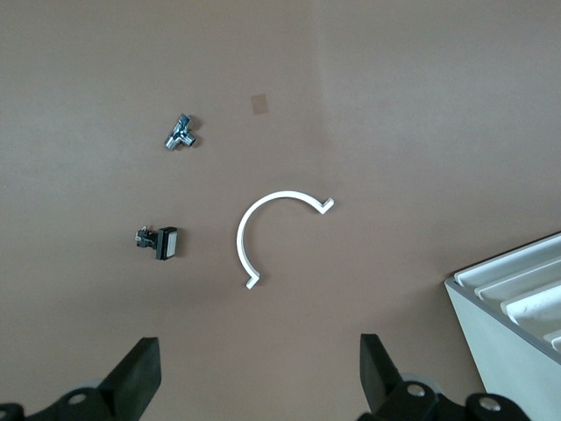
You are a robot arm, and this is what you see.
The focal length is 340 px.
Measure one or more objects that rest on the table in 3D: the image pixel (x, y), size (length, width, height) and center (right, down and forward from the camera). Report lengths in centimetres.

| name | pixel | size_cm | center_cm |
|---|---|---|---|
| white curved plastic part | [322, 208] | [19.6, 9.1, 2.2] | [-1.5, 2.7, 55.0] |

